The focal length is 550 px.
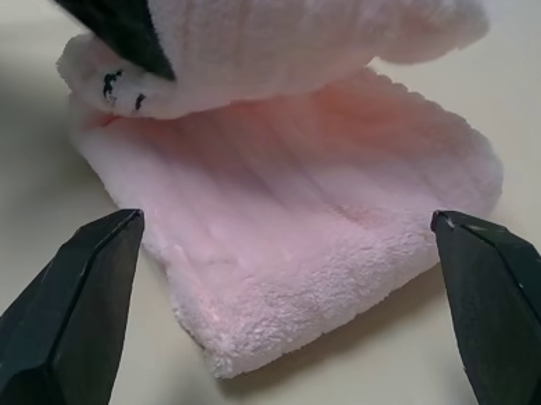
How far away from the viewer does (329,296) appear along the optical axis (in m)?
0.155

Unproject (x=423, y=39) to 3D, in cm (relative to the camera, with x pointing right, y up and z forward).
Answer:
(4.3, 4.6, 15.5)

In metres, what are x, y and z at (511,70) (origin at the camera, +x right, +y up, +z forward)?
(0.133, 0.073, 0.309)

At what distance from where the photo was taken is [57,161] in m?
0.221

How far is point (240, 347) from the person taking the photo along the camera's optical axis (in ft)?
0.470

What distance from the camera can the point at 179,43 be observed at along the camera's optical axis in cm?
15.5

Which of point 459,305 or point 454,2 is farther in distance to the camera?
point 454,2

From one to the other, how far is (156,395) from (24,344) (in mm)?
73

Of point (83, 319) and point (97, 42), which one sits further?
point (97, 42)

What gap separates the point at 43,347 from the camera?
78mm

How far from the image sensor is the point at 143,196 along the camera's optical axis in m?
0.183

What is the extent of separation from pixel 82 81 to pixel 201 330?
10.0cm

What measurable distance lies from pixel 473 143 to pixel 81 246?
0.442ft

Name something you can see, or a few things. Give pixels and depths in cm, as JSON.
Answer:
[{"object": "pink towel", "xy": [305, 197], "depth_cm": 18.3}]

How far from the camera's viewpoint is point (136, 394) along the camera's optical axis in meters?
0.145

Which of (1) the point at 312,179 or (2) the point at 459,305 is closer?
(2) the point at 459,305

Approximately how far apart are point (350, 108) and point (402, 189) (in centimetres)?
4.4

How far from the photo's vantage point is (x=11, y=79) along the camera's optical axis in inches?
10.71
